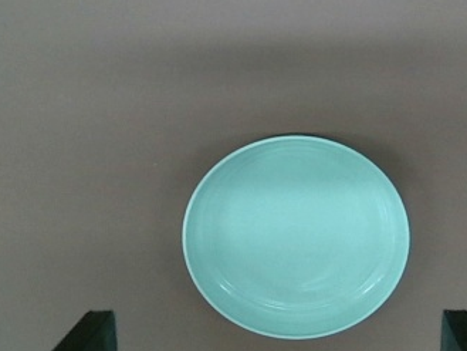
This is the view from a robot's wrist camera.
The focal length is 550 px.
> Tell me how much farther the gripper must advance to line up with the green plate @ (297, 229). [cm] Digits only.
33.2
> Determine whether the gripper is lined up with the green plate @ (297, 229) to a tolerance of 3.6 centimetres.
no
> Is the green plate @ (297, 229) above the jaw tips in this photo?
yes
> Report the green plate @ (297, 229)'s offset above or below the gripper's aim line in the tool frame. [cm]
down: 7.2
